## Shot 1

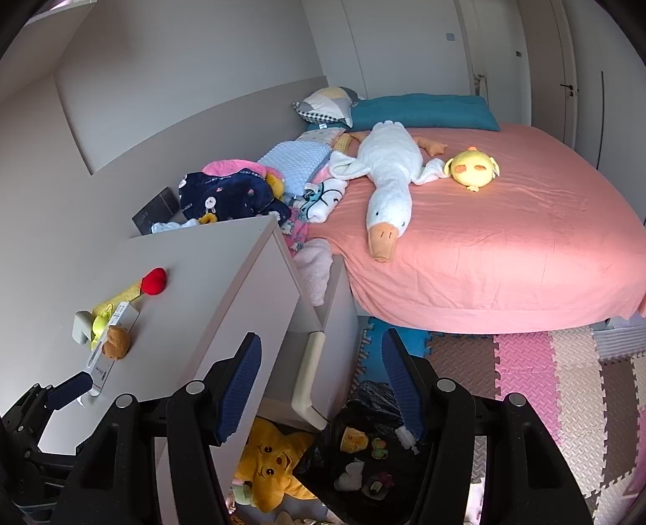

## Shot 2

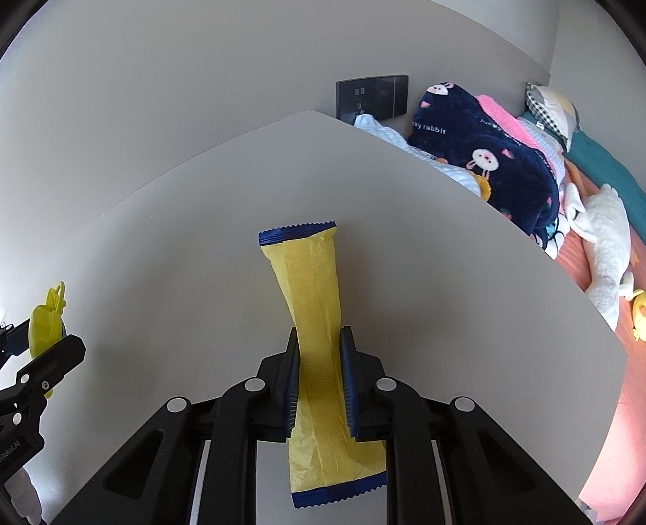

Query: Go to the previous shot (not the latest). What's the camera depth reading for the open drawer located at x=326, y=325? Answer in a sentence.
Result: The camera is separated from the open drawer located at x=326, y=325 by 0.636 metres.
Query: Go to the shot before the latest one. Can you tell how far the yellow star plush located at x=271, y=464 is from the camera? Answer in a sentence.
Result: The range from the camera to the yellow star plush located at x=271, y=464 is 0.619 metres.
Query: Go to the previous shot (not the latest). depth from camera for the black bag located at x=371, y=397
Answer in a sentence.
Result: The black bag located at x=371, y=397 sits 0.650 metres from the camera.
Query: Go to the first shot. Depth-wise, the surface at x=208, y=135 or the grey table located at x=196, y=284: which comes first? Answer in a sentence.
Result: Looking at the surface at x=208, y=135 and the grey table located at x=196, y=284, the camera sits closer to the grey table located at x=196, y=284.
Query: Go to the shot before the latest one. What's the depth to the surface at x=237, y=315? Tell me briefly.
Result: The surface at x=237, y=315 sits 0.310 metres from the camera.
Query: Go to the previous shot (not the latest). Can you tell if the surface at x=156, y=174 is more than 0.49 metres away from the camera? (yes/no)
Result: Yes
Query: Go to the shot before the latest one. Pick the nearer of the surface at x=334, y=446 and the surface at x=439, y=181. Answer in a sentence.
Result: Out of the surface at x=334, y=446 and the surface at x=439, y=181, closest to the camera is the surface at x=334, y=446.
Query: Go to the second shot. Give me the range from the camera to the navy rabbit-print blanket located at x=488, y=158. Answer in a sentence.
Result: The depth of the navy rabbit-print blanket located at x=488, y=158 is 0.305 metres.
